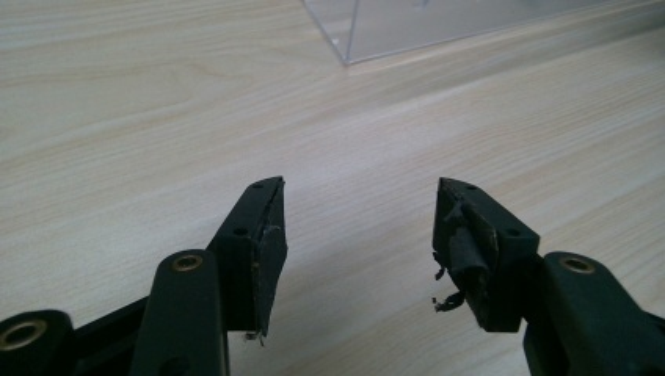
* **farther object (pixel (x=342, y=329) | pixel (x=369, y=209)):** Pixel (x=369, y=209)
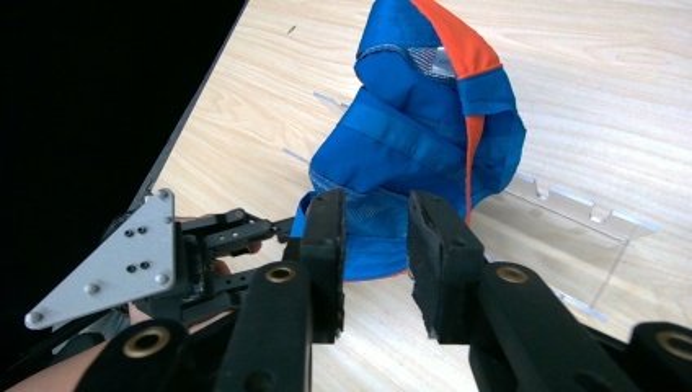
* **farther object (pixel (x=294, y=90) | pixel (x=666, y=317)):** Pixel (x=294, y=90)
